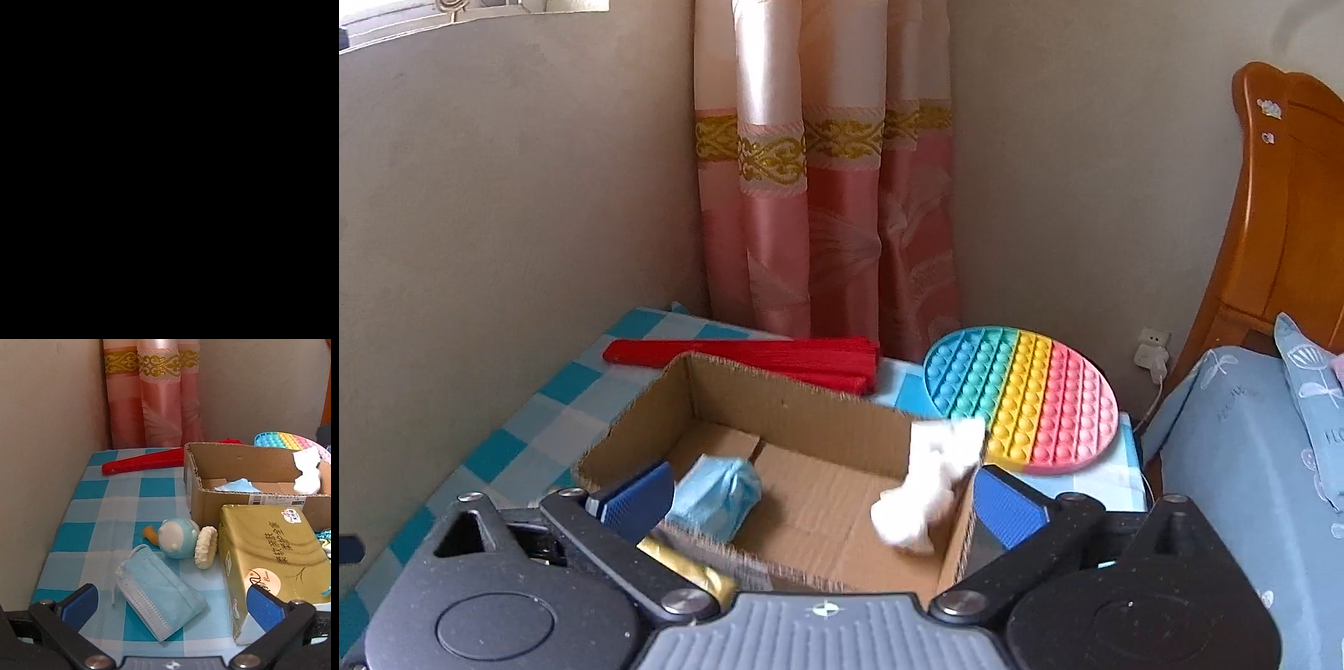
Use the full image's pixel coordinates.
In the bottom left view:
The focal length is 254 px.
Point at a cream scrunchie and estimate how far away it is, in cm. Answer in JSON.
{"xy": [206, 547], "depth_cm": 25.8}
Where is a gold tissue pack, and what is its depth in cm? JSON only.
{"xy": [274, 557], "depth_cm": 20.8}
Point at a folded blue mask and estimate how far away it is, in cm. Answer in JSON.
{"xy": [162, 598], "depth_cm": 22.0}
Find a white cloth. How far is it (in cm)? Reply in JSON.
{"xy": [307, 472], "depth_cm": 34.5}
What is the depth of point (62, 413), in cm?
33.2
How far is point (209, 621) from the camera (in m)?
0.230
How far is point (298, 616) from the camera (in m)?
0.081
